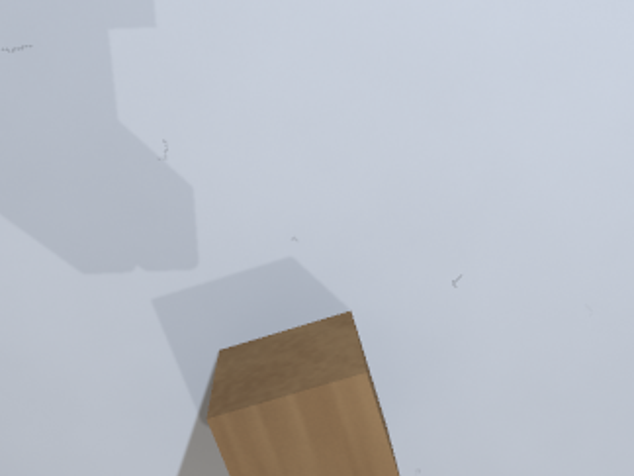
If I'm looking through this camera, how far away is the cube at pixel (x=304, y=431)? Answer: 16.3 cm
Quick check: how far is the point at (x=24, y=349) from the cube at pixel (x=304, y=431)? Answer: 8.2 cm
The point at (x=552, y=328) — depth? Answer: 19.9 cm
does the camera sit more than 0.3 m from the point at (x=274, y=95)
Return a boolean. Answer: False
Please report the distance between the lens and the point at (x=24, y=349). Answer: 19.4 cm
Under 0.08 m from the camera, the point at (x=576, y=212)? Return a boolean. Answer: False
